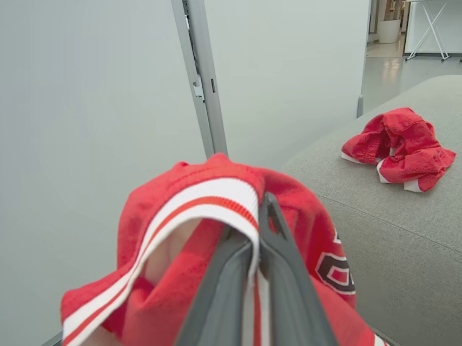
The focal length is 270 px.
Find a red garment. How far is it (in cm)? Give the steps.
Location: (395, 145)
Opposite edges: (366, 125), (439, 179)
Apparent size = sqrt((439 - 366)^2 + (179 - 125)^2) = 91 px
Physical size ≈ 14.2 cm
Depth = focal length * physical size / apparent size = 270 * 14.2 / 91 = 42.1 cm
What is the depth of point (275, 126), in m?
0.936
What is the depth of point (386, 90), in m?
2.452
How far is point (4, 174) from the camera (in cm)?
43.3
